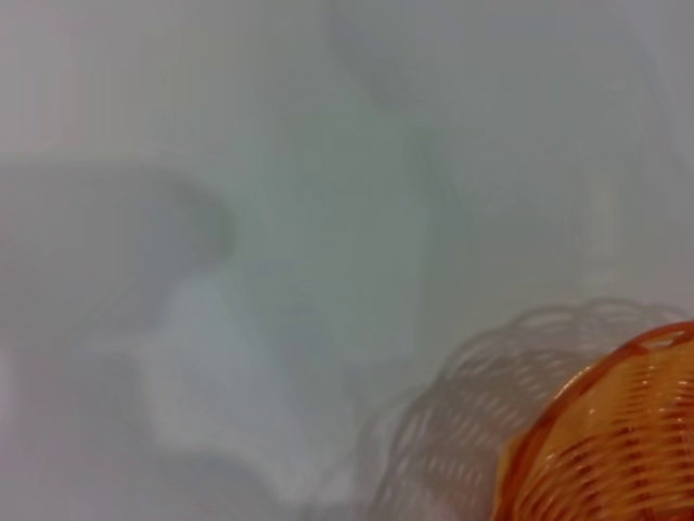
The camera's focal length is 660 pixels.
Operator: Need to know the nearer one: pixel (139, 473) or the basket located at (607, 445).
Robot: Pixel (139, 473)
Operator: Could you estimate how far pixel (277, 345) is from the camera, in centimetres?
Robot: About 20 cm
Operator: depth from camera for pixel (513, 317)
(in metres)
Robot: About 0.23 m
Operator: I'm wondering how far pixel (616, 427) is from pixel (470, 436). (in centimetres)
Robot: About 5 cm
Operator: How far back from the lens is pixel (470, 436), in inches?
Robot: About 9 in
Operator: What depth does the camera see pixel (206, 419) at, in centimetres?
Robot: About 19 cm
